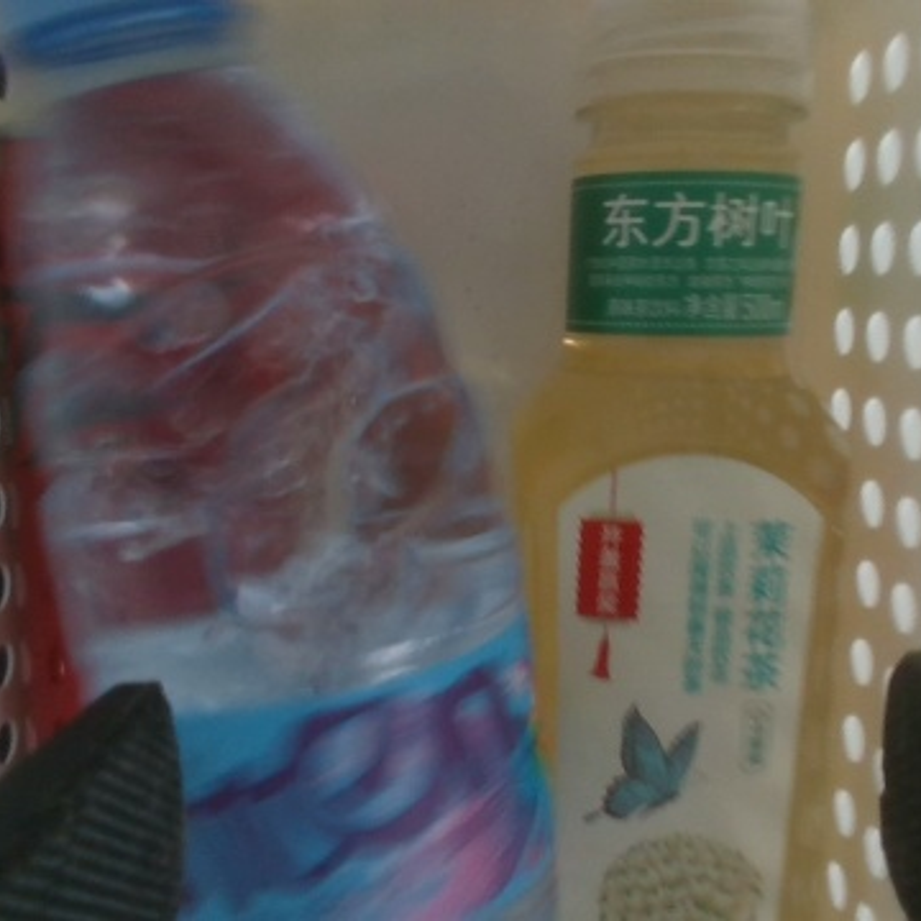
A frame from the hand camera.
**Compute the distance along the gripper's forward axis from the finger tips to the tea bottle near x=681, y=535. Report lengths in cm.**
6.8 cm

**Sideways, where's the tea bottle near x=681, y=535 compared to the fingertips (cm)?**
2.4 cm right

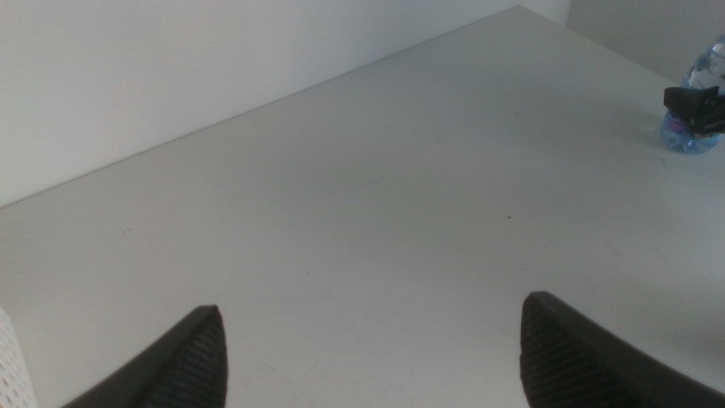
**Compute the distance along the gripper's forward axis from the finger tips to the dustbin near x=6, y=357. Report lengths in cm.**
25.6 cm

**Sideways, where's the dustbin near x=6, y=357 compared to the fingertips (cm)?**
30.3 cm left

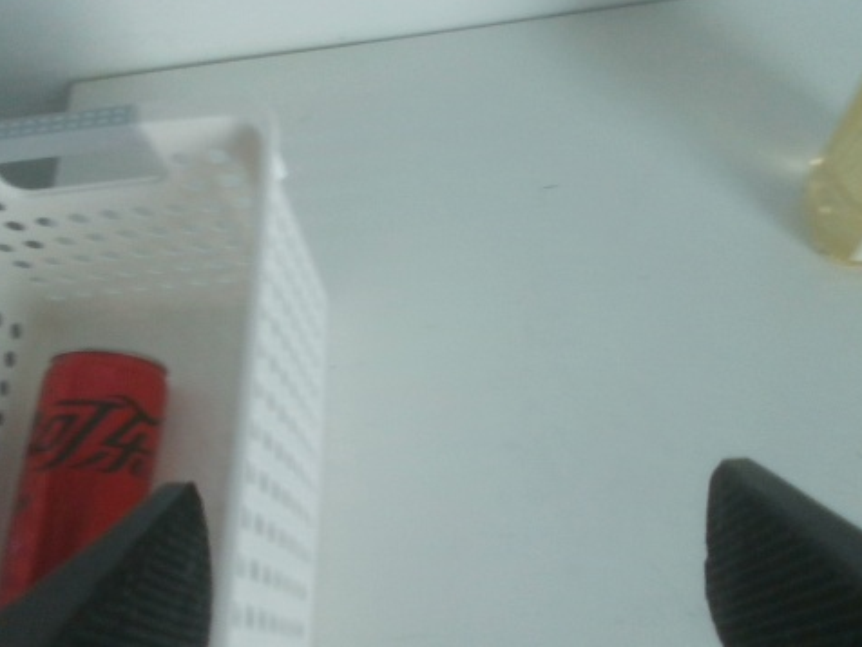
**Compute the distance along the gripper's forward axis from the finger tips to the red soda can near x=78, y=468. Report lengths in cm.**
20.4 cm

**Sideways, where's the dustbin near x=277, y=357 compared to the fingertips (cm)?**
6.7 cm left

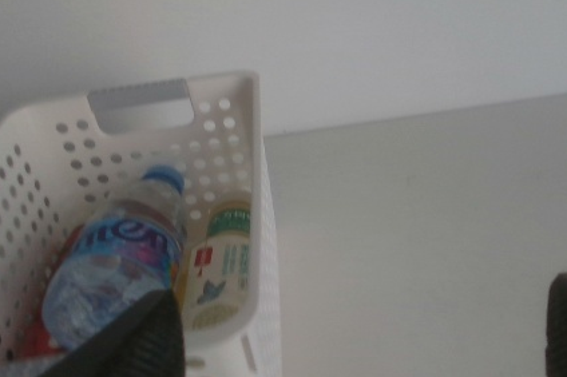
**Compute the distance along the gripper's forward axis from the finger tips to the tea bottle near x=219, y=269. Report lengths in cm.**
23.6 cm

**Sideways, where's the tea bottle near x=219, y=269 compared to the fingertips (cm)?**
8.7 cm left

